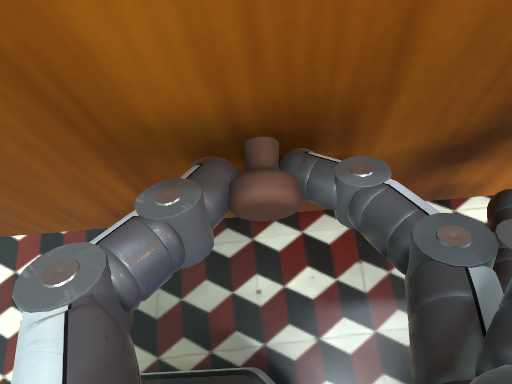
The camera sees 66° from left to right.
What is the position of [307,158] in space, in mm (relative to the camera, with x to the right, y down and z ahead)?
(16, -10, 124)

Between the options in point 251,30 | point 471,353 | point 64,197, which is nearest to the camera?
point 471,353

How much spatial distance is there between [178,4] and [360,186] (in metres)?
0.06

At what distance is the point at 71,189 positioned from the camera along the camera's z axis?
160mm

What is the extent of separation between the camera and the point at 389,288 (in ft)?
2.42

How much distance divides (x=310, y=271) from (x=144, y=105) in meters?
0.69

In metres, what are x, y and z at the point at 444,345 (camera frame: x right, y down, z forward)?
(0.032, 0.026, 0.068)

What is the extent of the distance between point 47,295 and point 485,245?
9.5cm

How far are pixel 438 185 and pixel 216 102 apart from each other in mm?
118

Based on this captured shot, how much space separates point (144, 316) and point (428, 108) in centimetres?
74.8

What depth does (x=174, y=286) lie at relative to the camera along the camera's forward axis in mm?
780

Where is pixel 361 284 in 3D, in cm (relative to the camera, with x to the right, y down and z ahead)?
(19.8, 17.4, 74.5)

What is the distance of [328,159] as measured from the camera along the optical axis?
0.12 m

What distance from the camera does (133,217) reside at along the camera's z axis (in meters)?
0.11

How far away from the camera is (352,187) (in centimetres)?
11.0

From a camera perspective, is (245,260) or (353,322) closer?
(353,322)

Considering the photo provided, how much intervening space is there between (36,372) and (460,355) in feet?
0.24

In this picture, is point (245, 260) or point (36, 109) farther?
point (245, 260)

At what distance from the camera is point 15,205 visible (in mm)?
173

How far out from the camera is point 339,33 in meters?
0.09

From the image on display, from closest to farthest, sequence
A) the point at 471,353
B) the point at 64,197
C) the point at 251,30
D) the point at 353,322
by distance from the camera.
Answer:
the point at 471,353 → the point at 251,30 → the point at 64,197 → the point at 353,322

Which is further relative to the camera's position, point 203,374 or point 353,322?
point 353,322

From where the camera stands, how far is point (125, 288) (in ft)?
0.31
